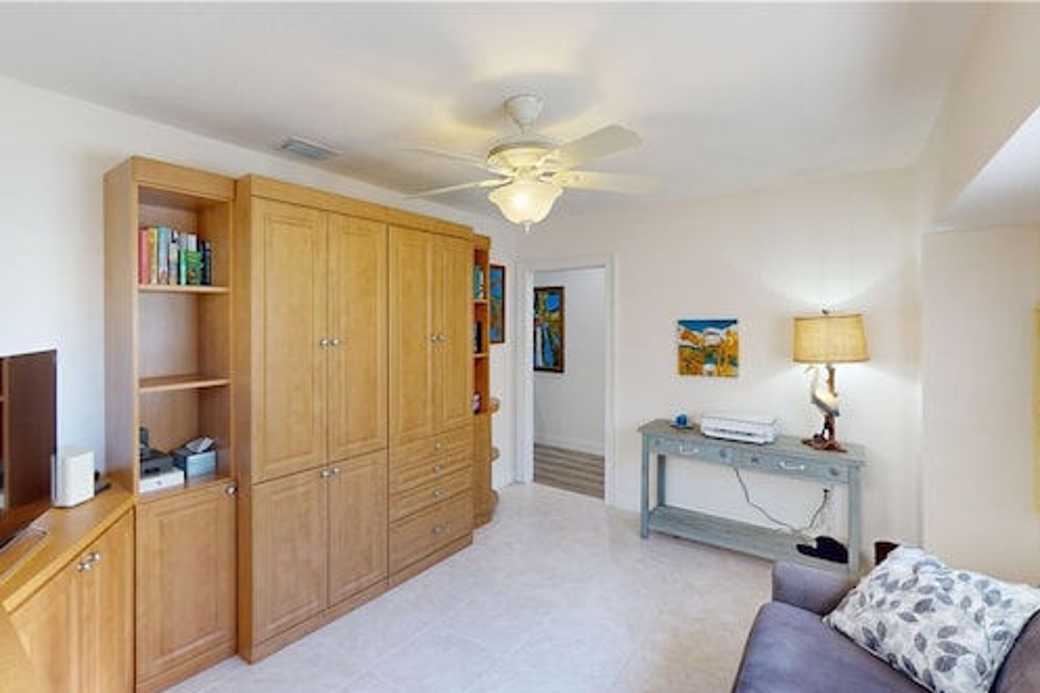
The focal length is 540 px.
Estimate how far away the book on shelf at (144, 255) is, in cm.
214.8
